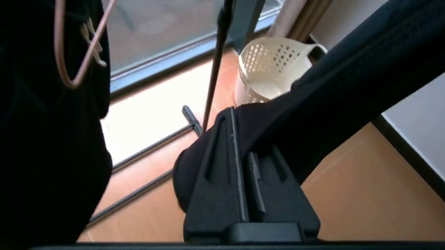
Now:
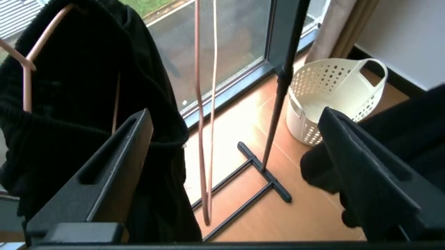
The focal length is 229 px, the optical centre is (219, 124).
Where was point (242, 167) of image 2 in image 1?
[182, 130]
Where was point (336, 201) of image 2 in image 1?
hidden
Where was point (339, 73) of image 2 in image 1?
[290, 55]
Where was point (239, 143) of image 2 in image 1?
[184, 107]
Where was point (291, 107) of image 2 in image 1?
[239, 77]
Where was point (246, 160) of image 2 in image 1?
[188, 124]
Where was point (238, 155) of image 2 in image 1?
[181, 118]
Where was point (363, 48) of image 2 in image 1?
[317, 40]
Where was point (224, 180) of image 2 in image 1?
[161, 140]
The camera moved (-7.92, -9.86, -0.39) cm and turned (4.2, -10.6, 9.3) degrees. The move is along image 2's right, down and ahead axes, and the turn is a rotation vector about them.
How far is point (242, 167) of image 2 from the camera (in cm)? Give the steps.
Same point in image 1: (182, 130)
Lens distortion: small
With the camera's turn undone = (182, 130) rotated by (-4.2, 10.6, -9.3) degrees = (227, 149)
Shift in y = 149 - 167 = -18 px
Pixels from centre = 149 - 124 = 25 px
Depth = (focal length * move down - pixels from centre * move ahead) / shift = (229 * (-9.86) - 25 * (-0.39)) / (-18) = (-2257.94 - (-9.75)) / (-18) = -2248.19 / (-18) = 124.9 cm
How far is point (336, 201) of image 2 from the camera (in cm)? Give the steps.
Same point in image 1: hidden, so can't triangulate
Depth ≈ 113.1 cm
